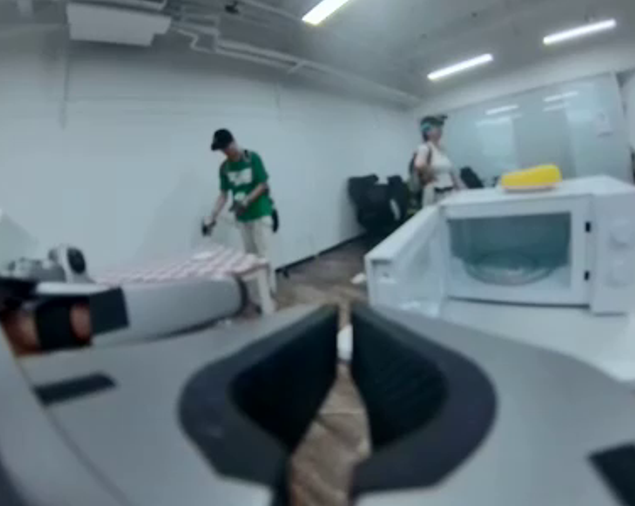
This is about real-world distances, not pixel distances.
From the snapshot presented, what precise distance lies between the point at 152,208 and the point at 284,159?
1.80 m

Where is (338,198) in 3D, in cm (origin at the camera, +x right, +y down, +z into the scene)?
(34.2, -88.6, 407.4)

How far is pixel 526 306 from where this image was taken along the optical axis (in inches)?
19.39

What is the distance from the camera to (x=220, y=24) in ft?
7.39

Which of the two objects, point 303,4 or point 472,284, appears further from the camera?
point 303,4

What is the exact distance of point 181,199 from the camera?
2.62 metres

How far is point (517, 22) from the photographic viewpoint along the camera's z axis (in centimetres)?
251.8

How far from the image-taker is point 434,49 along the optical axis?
3754 mm

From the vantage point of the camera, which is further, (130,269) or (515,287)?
(130,269)

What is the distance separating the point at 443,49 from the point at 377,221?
13.688 ft

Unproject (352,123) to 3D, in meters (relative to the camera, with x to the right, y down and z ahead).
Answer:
(0.617, -2.321, 4.153)

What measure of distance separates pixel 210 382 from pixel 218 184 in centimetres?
313.4

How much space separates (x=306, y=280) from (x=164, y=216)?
1.72 meters

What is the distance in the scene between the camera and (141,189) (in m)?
2.35

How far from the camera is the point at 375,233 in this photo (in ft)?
11.51

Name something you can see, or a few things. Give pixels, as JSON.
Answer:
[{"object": "control panel", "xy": [615, 247]}]

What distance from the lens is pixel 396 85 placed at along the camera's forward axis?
4.59 meters

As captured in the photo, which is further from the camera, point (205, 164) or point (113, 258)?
point (205, 164)
